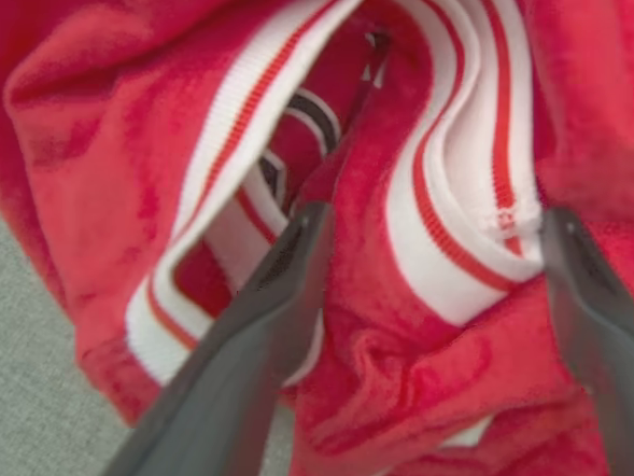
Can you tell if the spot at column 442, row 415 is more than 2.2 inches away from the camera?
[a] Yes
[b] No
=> a
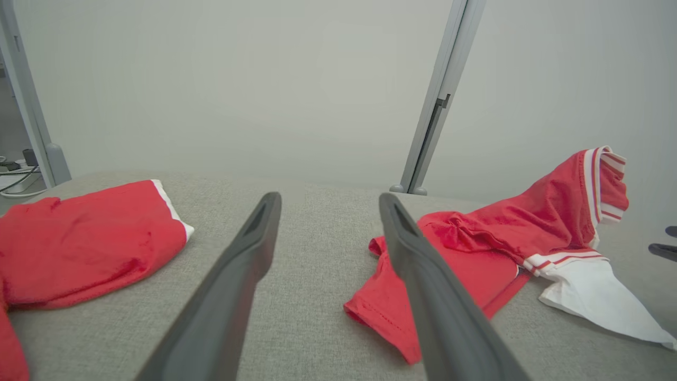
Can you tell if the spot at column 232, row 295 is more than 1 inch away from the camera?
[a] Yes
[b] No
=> a
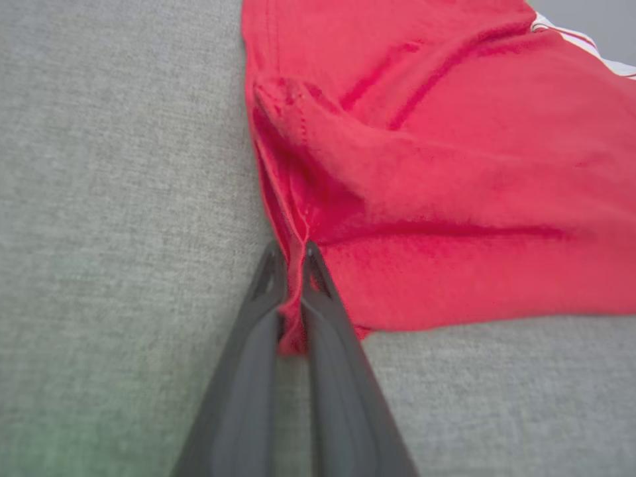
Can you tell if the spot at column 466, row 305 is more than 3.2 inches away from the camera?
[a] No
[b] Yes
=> b
